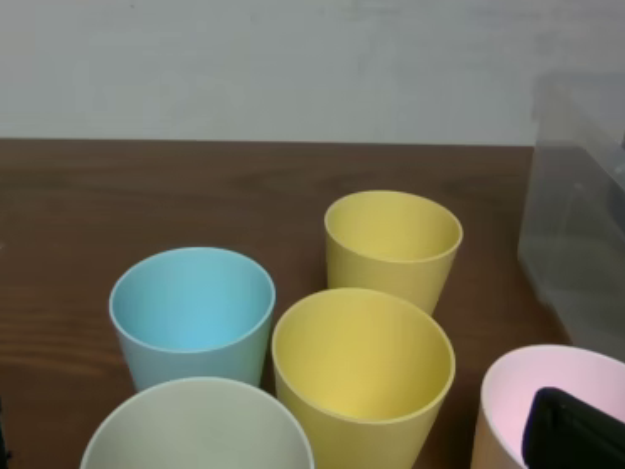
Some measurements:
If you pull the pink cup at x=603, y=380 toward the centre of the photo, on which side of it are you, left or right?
Left.

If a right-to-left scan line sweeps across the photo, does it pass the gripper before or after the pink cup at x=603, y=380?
After.

